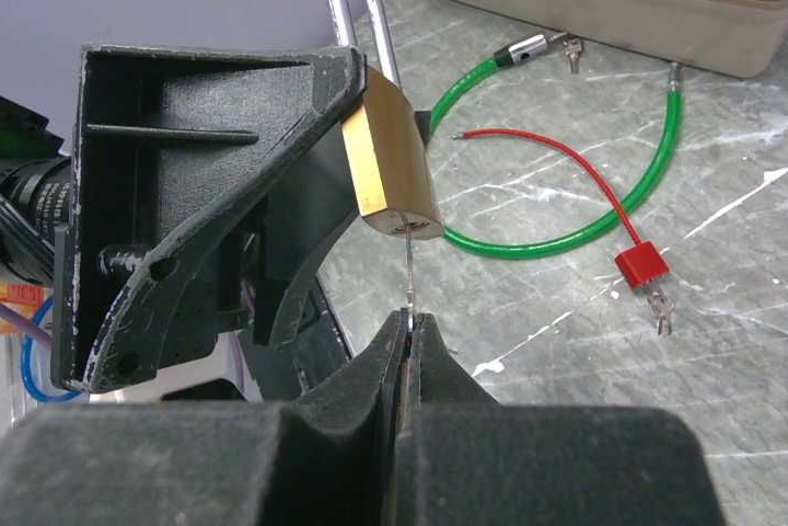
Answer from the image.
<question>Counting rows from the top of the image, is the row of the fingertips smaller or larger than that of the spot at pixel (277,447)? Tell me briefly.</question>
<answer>The row number is smaller for the fingertips.</answer>
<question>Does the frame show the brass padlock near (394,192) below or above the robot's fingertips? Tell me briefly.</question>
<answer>The brass padlock near (394,192) appears above the robot's fingertips in the frame.</answer>
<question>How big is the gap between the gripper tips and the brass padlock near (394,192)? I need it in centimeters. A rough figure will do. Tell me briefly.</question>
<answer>Distance from the claw tips to the brass padlock near (394,192) is estimated at 4 centimeters.</answer>
